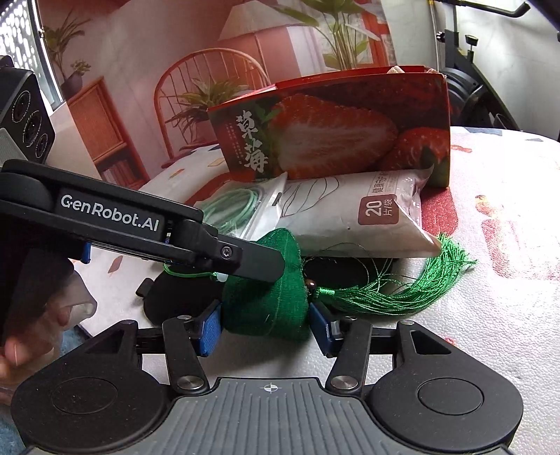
### Need depth of point column 335, row 106 from the camera. Use centimetres. Roughly is fine. Number only.
25

### What's the length of the vector from point column 211, row 355 to point column 194, row 58 (centimetres)? Roughly is fine. Number only.
90

### Checking: how far is point column 194, row 58 from my camera right now (centimetres)? Roughly is fine. Number only.
69

### What is the Euclidean distance between point column 363, row 336 and point column 405, row 268 (centimetres)? Roughly is fine. Number only.
13

### Camera-to-point column 198, row 246 range (centimetres)? Roughly is fine. Number only.
10

### I need the actual distance from point column 335, row 106 to point column 387, row 223, not the on-screen one. Use centimetres. Roughly is fine. Number only.
15

### For this image, determine the depth of point column 387, row 223. Use centimetres. Roughly is fine. Number only.
17

